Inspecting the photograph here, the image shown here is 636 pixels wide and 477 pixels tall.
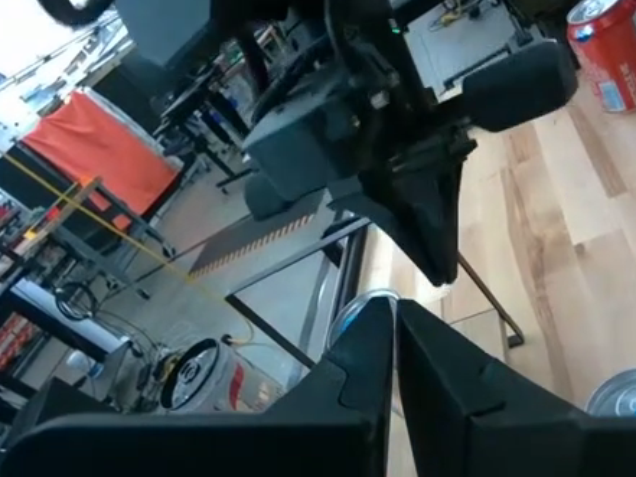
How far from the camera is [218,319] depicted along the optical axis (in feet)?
9.90

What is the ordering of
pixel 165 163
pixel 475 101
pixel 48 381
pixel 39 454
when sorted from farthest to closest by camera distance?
pixel 165 163
pixel 48 381
pixel 475 101
pixel 39 454

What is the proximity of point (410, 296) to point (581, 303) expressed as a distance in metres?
0.20

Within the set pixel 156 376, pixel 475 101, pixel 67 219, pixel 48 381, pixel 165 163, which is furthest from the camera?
pixel 165 163

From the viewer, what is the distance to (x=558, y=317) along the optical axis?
38.6 centimetres

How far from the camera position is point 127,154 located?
5.29m

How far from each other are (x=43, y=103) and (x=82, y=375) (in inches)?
115.29

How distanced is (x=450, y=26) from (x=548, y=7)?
3.44 metres

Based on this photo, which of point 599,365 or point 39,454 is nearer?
point 39,454

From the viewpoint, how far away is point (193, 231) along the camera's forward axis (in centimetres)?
485.4

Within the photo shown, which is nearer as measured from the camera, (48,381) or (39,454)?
(39,454)

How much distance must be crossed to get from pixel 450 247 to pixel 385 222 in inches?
1.51

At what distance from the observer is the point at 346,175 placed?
0.618 ft

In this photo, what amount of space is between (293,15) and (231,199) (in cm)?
458.2

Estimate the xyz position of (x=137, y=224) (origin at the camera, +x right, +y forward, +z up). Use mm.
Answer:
(-1746, 4675, 141)

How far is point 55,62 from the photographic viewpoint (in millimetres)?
5009

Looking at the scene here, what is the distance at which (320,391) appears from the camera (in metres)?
0.06

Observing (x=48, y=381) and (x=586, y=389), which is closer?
(x=586, y=389)

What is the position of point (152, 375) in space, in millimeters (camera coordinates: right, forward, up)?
(-1053, 3057, -875)

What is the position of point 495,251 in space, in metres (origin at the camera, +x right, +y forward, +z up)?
(0.193, 0.494, -0.014)

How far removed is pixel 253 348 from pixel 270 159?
238.6cm

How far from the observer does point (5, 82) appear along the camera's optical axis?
4.64 meters

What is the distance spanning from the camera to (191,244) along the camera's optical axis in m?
4.59
